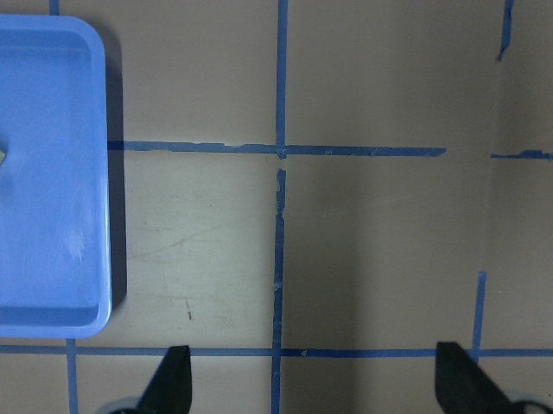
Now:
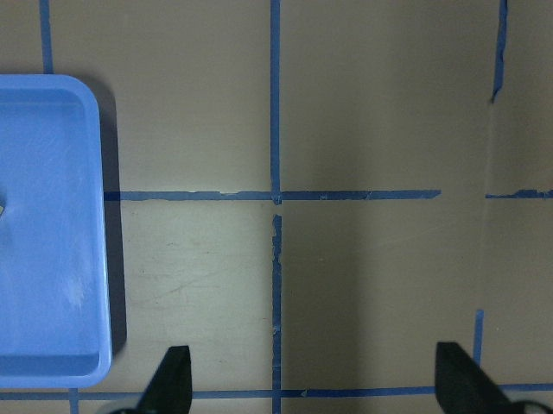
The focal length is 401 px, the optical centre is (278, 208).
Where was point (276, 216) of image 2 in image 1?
[280, 171]
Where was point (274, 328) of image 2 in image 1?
[275, 285]
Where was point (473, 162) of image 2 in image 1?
[479, 121]
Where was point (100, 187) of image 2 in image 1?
[104, 137]
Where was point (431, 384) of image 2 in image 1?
[431, 348]
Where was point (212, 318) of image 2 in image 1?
[213, 273]
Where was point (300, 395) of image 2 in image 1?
[300, 354]
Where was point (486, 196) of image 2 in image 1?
[491, 155]
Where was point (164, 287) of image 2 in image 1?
[166, 240]
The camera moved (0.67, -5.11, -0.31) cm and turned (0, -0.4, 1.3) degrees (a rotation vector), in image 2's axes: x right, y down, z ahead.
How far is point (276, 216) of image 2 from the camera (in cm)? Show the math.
In image 1: (280, 171)
Lens distortion: small
With the camera's turn undone = (280, 171) rotated by (0, 0.4, -1.3) degrees = (282, 171)
Disparity in y = 171 - 216 = -45 px
Pixels from centre = 171 - 208 = -37 px
Depth = (focal length × move down - pixels from centre × move ahead) / disparity = (401 × (-5.11) - (-37) × (-0.31)) / (-45) = (-2049.11 - 11.47) / (-45) = -2060.58 / (-45) = 45.8 cm
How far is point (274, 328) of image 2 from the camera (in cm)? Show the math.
In image 1: (275, 285)
Lens distortion: small
With the camera's turn undone = (275, 285) rotated by (0, 0.4, -1.3) degrees = (280, 285)
Disparity in y = 285 - 328 = -43 px
Pixels from centre = 285 - 208 = 77 px
Depth = (focal length × move down - pixels from centre × move ahead) / disparity = (401 × (-5.11) - 77 × (-0.31)) / (-43) = (-2049.11 - (-23.87)) / (-43) = -2025.24 / (-43) = 47.1 cm
